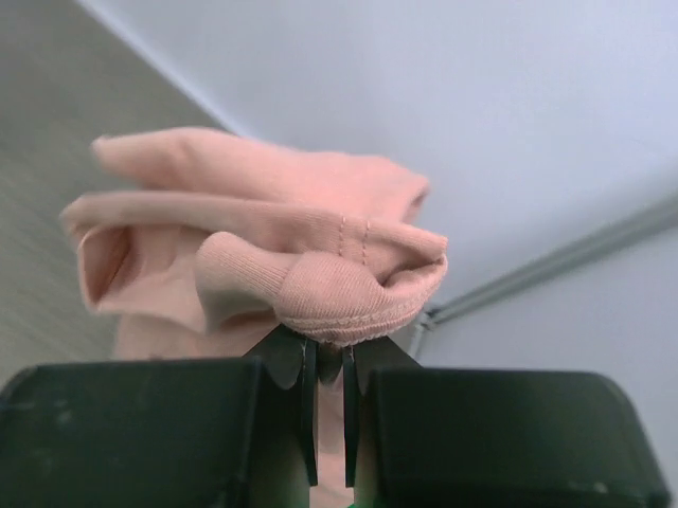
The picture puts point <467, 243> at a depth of 681 mm.
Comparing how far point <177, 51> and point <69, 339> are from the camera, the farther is point <177, 51>.
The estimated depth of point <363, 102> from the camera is 591 mm.
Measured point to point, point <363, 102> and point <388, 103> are 36 mm apart.
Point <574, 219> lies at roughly 579 mm from the camera.
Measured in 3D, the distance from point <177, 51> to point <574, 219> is 654 mm.
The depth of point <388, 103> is 579 mm.
